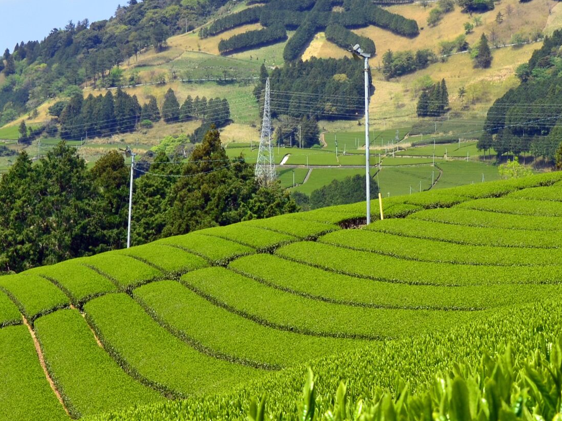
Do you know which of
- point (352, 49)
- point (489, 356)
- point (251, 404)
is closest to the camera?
point (251, 404)

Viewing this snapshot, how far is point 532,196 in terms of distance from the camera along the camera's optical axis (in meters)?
32.8

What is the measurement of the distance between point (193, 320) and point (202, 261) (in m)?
5.97

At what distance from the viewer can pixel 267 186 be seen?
5650cm

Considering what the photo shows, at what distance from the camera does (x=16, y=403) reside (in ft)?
68.6

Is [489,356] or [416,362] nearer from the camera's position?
[489,356]

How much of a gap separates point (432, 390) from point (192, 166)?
168 ft

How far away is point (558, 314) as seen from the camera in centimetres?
920

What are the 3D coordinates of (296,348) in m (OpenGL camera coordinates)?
(0.41, -3.65, -20.70)

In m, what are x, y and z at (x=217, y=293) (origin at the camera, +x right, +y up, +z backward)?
(-2.14, -2.82, -26.62)

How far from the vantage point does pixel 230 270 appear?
94.1 feet

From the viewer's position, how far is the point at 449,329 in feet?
42.9

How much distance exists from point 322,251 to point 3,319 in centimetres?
1155

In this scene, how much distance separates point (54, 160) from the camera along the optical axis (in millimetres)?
55077

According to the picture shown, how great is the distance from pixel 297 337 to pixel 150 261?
11.8 m

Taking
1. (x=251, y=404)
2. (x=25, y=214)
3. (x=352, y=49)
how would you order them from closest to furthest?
(x=251, y=404)
(x=352, y=49)
(x=25, y=214)

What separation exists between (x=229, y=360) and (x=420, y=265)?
7.87 m

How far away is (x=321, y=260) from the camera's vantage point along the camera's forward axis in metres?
28.4

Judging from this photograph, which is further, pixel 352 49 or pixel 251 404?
pixel 352 49

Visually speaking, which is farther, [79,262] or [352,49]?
[79,262]

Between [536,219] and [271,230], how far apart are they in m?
10.8

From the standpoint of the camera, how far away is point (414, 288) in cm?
2402

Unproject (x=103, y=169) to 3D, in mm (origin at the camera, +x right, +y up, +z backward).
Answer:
(-12669, 2851, -56716)
